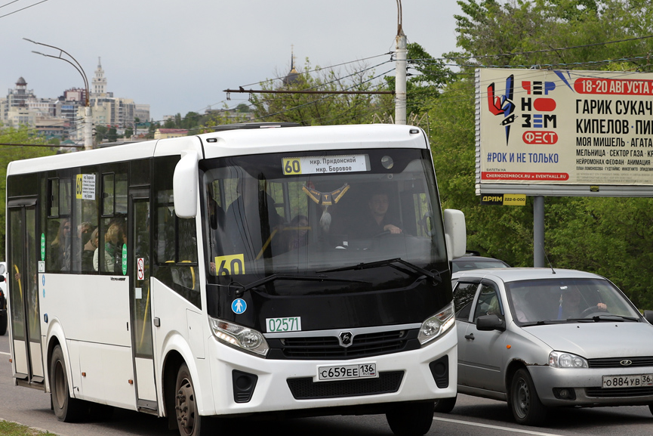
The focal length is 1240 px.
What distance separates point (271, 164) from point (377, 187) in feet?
3.10

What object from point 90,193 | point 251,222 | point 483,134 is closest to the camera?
point 251,222

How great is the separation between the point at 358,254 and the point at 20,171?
19.8 ft

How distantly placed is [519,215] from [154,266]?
3450 centimetres

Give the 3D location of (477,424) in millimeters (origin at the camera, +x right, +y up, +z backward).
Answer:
(1503, -2051, -12427)

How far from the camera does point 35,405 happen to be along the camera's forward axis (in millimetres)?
15521

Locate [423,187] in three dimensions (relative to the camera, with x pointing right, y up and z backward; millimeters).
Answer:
(854, 272, -10905)

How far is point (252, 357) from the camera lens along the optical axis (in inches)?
396

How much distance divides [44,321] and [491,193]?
72.7 ft

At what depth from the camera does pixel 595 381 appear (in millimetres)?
11544

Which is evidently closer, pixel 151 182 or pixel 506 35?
pixel 151 182

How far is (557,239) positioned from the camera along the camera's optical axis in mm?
40375

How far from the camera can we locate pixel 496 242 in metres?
45.7

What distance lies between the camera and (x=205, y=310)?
10.2 metres

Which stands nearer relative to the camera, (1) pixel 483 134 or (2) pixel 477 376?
(2) pixel 477 376

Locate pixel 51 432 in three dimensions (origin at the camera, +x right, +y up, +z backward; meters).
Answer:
(-2.57, -2.00, -11.62)

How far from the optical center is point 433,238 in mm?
10733

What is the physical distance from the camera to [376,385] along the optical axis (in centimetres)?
1033

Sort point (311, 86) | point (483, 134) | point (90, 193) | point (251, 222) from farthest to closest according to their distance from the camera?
point (311, 86) > point (483, 134) > point (90, 193) > point (251, 222)

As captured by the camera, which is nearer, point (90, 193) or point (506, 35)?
point (90, 193)

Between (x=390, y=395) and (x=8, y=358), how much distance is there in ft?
48.3

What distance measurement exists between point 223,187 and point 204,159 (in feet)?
0.94

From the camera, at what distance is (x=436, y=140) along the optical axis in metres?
48.8
